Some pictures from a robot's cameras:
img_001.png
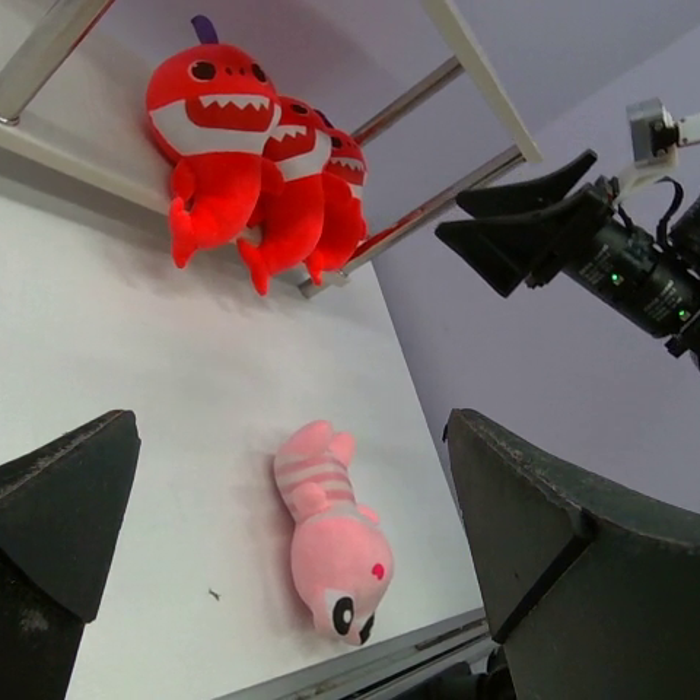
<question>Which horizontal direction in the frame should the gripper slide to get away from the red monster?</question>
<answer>Right.</answer>
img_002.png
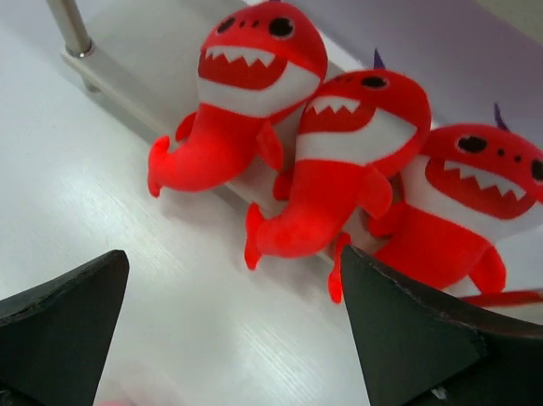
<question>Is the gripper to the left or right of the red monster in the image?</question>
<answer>Left.</answer>
